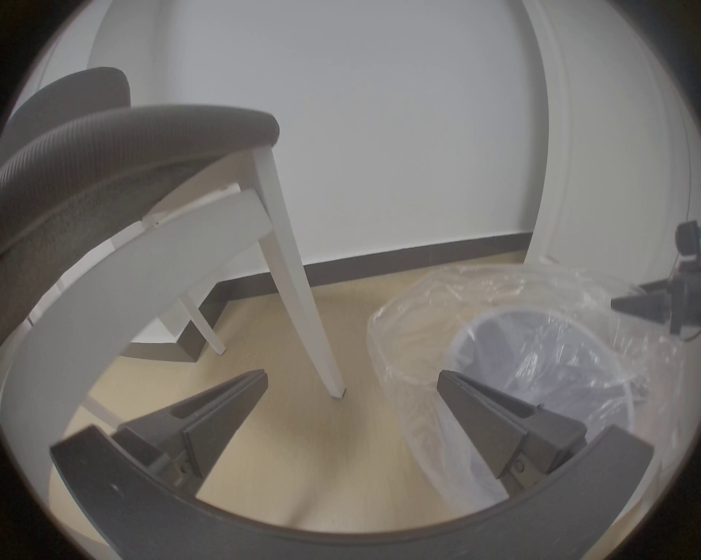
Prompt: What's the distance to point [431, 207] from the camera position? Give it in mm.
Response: In this image, the depth of point [431, 207] is roughly 562mm.

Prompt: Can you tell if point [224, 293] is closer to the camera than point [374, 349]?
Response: nope

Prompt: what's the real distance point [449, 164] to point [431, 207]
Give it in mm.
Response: As the crow flies, point [449, 164] to point [431, 207] is 153mm.

